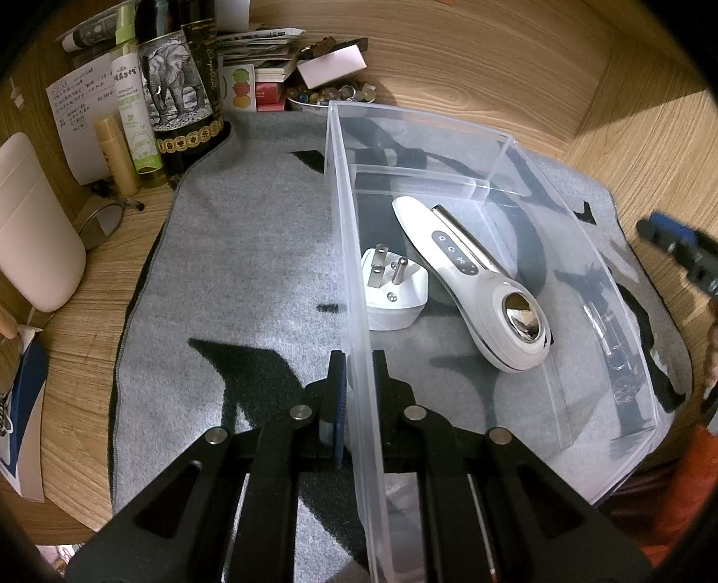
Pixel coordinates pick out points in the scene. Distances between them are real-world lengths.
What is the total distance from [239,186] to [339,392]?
0.655ft

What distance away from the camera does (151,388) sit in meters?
0.118

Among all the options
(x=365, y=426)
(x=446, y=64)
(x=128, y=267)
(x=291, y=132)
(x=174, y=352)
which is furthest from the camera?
(x=446, y=64)

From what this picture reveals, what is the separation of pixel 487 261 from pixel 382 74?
314 mm

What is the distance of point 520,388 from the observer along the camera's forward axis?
0.489ft

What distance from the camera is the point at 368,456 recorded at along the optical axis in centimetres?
6.4

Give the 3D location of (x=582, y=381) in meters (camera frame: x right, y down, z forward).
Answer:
(0.170, 0.069, 0.151)

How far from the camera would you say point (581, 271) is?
0.138 metres

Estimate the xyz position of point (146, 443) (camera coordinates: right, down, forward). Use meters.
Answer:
(-0.118, 0.085, 0.101)

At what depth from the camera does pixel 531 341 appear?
12.6 cm

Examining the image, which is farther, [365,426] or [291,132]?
[291,132]

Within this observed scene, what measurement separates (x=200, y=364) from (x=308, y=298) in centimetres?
7.6

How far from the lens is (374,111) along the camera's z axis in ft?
0.556

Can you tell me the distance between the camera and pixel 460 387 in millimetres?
146

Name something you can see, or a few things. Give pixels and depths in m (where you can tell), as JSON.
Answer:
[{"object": "clear plastic bin", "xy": [494, 148]}, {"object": "green spray bottle", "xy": [130, 103]}, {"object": "wooden tabletop", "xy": [651, 135]}, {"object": "elephant label", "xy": [180, 90], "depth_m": 0.134}, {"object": "grey mat", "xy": [251, 251], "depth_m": 0.178}, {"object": "white three-pin plug adapter", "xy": [393, 296], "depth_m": 0.138}]

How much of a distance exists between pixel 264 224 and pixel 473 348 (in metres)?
0.168

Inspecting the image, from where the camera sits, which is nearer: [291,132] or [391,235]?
[391,235]

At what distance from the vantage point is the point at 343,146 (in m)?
0.130
